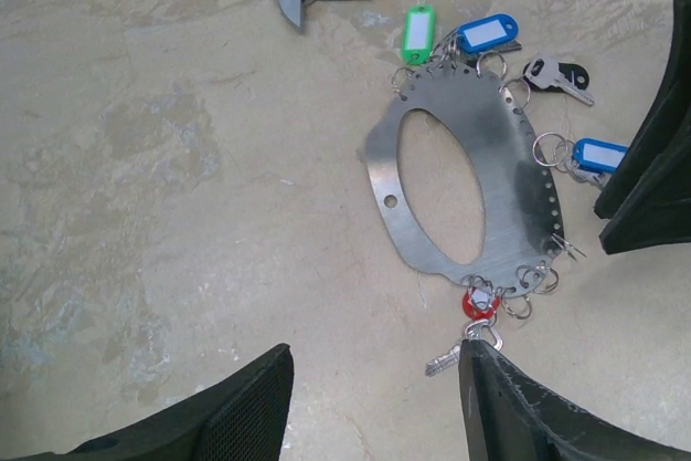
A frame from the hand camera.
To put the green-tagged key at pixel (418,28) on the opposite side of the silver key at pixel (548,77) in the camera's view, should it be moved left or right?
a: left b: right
b
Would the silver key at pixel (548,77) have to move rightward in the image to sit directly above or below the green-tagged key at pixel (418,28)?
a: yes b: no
b
